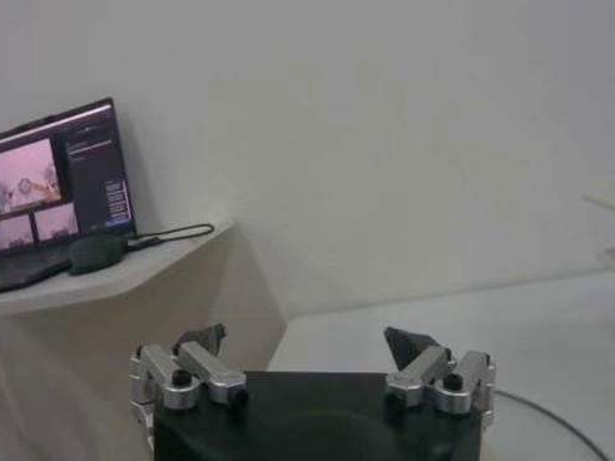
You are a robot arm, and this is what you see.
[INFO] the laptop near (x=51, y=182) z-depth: 757 mm
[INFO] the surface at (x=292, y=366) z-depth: 586 mm
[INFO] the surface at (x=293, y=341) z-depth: 661 mm
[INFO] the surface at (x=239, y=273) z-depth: 763 mm
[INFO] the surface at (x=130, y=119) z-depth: 742 mm
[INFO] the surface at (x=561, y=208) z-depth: 636 mm
